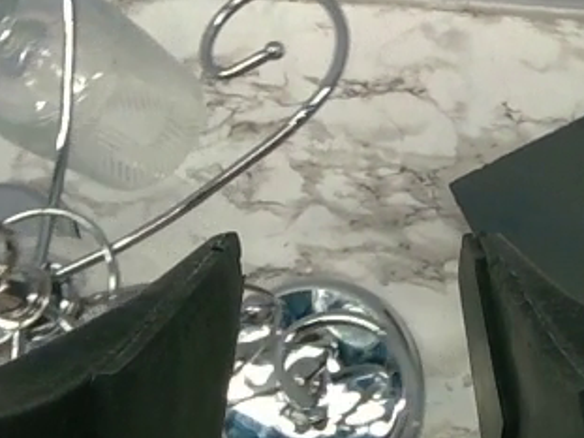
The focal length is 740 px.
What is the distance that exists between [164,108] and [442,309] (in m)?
0.275

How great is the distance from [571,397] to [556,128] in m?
0.450

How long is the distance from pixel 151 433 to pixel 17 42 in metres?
0.218

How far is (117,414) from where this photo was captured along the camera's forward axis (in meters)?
0.082

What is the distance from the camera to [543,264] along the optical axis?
460 mm

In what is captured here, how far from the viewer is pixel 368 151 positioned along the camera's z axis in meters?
0.568

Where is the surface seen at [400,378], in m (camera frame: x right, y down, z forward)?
(0.073, 0.105, 0.495)

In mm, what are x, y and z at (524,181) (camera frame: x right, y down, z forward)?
(156, -25, 479)

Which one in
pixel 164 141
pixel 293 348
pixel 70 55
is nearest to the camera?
pixel 70 55

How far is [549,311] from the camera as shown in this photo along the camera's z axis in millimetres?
97

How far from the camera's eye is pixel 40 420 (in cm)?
6.6

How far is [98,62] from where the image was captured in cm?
28.4

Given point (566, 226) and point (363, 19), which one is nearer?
point (566, 226)

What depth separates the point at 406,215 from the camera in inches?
21.40

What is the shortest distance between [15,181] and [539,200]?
0.437m

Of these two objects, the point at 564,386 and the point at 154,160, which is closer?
the point at 564,386

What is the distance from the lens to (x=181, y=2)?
66.9cm

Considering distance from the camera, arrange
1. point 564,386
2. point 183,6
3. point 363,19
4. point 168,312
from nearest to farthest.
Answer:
point 564,386 < point 168,312 < point 363,19 < point 183,6

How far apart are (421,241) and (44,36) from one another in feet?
1.077

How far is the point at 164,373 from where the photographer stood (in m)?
0.098

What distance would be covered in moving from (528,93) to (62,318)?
16.31 inches

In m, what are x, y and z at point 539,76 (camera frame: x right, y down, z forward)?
(0.191, -0.110, 0.544)
